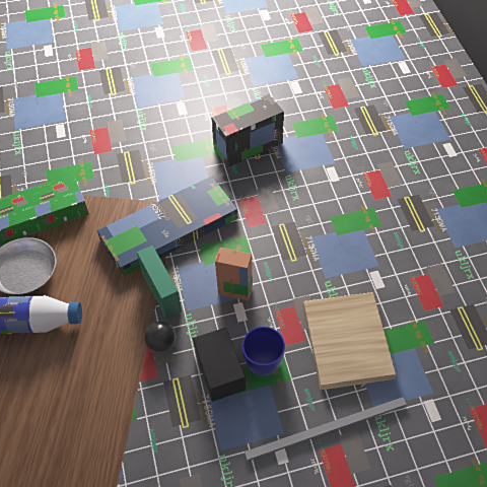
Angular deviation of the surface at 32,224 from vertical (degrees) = 1
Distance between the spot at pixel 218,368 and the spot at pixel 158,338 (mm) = 94
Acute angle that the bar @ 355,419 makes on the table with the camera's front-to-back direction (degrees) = 73
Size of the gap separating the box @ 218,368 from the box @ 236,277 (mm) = 69
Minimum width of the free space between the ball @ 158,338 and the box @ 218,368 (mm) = 27
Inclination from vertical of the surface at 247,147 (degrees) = 0
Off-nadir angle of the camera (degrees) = 34
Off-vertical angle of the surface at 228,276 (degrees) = 0
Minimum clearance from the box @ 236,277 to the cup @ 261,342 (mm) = 70
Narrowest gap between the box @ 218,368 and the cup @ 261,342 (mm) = 8
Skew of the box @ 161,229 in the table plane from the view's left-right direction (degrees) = 32
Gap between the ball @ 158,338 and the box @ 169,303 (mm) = 18
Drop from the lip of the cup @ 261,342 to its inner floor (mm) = 45
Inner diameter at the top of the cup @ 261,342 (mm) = 53
